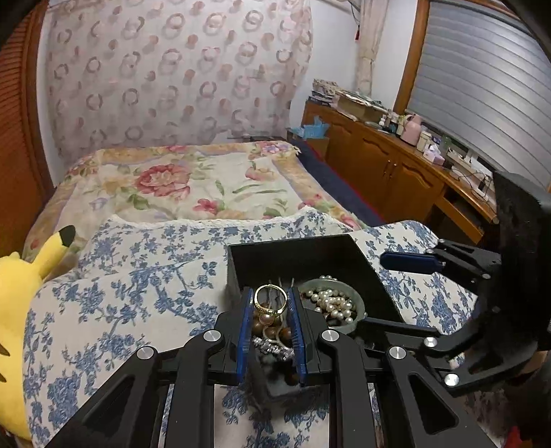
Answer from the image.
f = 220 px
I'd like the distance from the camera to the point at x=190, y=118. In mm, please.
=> 1627 mm
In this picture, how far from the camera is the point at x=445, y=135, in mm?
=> 1173 mm
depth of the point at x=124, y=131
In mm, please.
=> 1395 mm
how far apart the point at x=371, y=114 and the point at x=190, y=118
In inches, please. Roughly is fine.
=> 58 in
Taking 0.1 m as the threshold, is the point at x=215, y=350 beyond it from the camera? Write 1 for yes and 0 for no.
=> 0
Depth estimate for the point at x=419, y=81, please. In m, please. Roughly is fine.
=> 1.28 m
